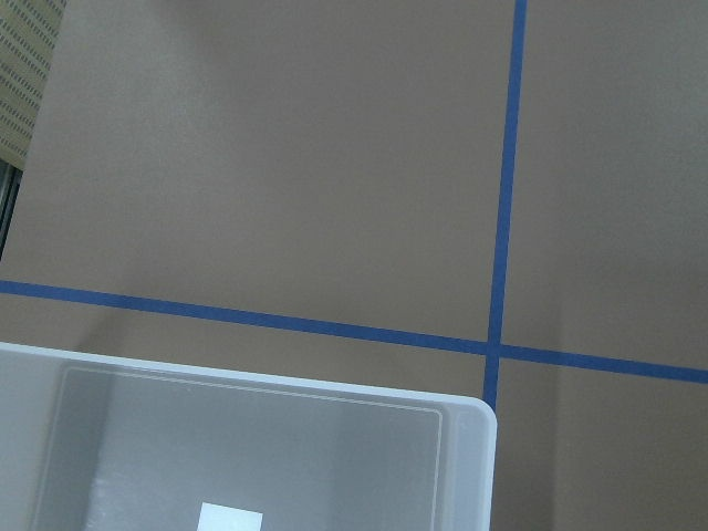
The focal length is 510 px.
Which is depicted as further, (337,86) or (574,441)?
(337,86)

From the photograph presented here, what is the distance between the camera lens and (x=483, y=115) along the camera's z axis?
16.66 inches

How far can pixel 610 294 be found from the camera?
1.292ft

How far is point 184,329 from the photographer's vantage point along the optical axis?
0.397m

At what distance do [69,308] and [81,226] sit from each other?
6.6 cm

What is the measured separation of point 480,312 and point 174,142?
0.283m

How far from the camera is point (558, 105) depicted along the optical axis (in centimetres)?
42.3

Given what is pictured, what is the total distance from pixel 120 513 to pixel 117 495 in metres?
0.013

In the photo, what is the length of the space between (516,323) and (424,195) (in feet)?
0.402

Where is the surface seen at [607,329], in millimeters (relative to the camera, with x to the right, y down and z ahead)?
(192, 46, 389)

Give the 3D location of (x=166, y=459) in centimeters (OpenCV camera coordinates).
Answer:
(-13.8, 14.0, 37.7)

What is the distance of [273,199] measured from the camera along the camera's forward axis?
1.359ft

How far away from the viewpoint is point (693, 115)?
419mm

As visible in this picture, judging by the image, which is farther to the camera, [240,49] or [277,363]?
[240,49]

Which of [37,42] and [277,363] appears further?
[37,42]

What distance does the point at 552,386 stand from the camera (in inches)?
15.05

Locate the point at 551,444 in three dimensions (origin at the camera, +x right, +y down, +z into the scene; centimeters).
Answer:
(14.3, 12.8, 37.5)

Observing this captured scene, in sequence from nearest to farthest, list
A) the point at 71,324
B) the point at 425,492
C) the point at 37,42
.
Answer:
the point at 425,492 → the point at 71,324 → the point at 37,42

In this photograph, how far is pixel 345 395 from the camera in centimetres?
38.3

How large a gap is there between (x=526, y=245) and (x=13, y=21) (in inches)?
42.41

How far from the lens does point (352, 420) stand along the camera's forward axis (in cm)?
38.0

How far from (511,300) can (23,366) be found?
13.87 inches

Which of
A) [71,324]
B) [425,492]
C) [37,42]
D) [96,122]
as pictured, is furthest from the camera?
[37,42]
